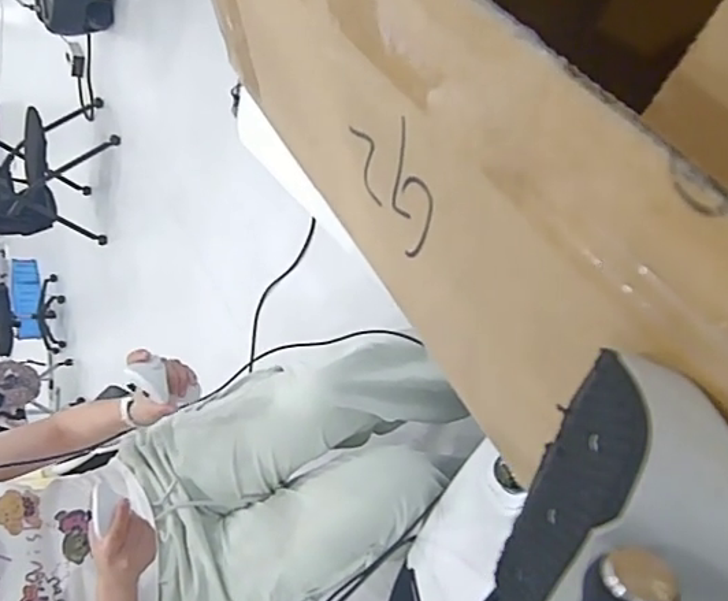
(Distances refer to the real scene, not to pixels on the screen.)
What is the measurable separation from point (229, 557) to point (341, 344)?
34.4 cm

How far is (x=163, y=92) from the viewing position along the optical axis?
2.66 m

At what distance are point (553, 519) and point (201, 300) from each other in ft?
7.50

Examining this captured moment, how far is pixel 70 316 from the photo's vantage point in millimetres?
4150

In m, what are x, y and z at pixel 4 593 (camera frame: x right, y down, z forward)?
(-0.489, 0.397, 0.787)

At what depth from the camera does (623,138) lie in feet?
0.33

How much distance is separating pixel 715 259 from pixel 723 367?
16mm

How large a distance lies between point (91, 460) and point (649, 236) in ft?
3.50

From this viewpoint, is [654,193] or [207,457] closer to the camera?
[654,193]

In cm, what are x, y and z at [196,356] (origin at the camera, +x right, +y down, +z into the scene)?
(-62.9, 20.1, 233.8)

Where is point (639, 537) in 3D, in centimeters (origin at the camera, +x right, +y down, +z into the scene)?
(3.4, 2.9, 8.4)

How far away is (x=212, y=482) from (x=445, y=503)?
33.3 centimetres

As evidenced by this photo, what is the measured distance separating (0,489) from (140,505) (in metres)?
0.20

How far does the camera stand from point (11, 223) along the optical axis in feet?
10.96

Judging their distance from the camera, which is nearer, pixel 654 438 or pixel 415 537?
pixel 654 438

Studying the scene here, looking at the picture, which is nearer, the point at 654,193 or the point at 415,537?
the point at 654,193

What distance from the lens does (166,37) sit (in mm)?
2631

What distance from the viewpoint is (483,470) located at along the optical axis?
742 millimetres

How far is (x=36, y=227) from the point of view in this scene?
3.42 metres

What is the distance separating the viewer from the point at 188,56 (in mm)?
2422

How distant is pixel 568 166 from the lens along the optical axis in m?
0.11
